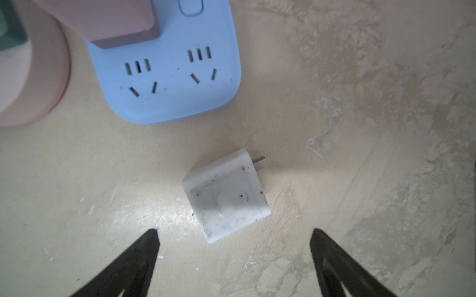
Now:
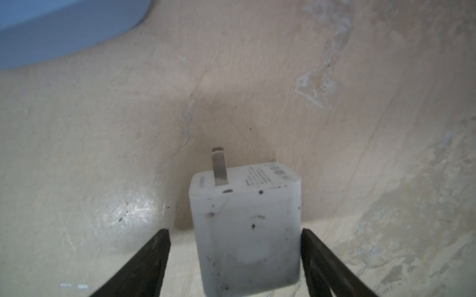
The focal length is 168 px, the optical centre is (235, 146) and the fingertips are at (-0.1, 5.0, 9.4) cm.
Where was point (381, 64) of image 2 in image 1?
[360, 135]
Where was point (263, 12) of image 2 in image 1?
[291, 103]
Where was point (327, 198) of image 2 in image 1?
[323, 217]
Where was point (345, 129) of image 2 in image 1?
[337, 172]
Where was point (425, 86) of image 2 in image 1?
[389, 150]
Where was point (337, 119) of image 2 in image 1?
[331, 165]
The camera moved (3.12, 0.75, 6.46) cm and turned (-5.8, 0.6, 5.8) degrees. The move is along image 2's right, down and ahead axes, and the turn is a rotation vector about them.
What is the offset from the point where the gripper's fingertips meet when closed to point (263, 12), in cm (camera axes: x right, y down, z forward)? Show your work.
Same point in image 1: (291, 103)
Lens distortion: small
Corrected for the turn = (291, 103) rotated by (5.8, -0.6, -5.8) degrees = (285, 79)
Shift in y = 79 − 12 = 67 px
Pixels from centre = 79 − 146 = -67 px
Depth = (focal length × move down − pixels from centre × move ahead) ÷ shift = (168 × 0.75 − (-67) × 6.46) ÷ 67 = (126 − (-432.82)) ÷ 67 = 558.82 ÷ 67 = 8.3 cm
Right of the camera ≈ 1.4 cm
Down from the camera ≈ -6.2 cm
From the fingertips = (right, down, depth) − fingertips = (1.4, -6.2, 8.3) − (-0.1, 5.0, 9.4) = (1.5, -11.2, -1.1) cm
Would closing now pinch that exact spot? no
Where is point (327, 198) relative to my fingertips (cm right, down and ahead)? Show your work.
Same point in image 1: (323, 217)
Lens distortion: small
Corrected for the turn = (323, 217) rotated by (5.8, -0.6, -5.8) degrees = (323, 189)
Shift in y = 189 − 198 = -9 px, too small to triangulate
Estimated depth ≈ 12.0 cm
Right of the camera ≈ 6.6 cm
Down from the camera ≈ 3.5 cm
From the fingertips = (right, down, depth) − fingertips = (6.6, 3.5, 12.0) − (-0.1, 5.0, 9.4) = (6.7, -1.5, 2.6) cm
Would closing now pinch that exact spot? no
